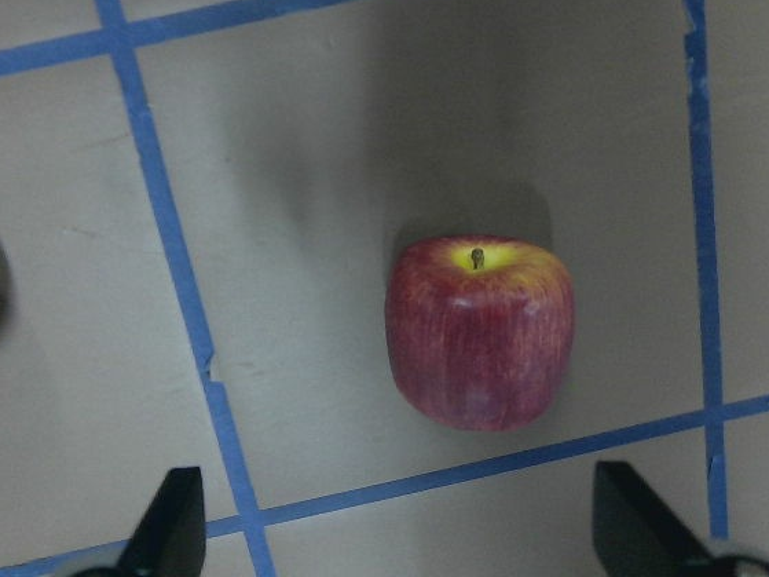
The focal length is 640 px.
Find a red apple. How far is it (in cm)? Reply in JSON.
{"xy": [480, 305], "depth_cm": 22.7}
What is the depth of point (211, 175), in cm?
27.6
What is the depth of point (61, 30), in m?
0.256
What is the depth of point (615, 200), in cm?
29.2
